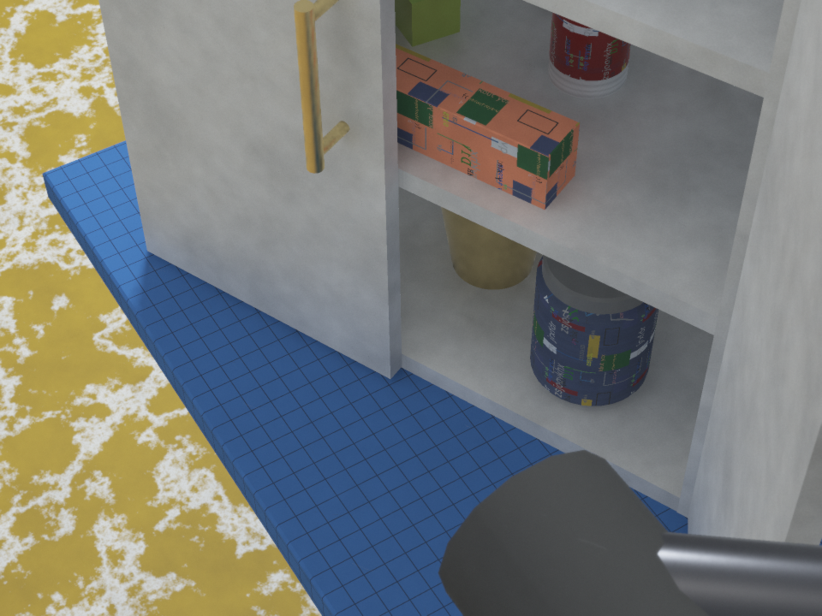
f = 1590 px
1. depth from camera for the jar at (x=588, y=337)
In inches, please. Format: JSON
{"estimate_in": 40.1}
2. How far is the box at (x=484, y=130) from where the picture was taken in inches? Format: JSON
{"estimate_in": 36.8}
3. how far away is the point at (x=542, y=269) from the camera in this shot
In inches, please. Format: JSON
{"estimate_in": 40.5}
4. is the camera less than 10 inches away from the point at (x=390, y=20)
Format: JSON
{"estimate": false}
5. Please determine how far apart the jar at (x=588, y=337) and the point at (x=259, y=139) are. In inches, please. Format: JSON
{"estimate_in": 9.7}
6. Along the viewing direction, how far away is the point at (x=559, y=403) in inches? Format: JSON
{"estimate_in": 42.5}
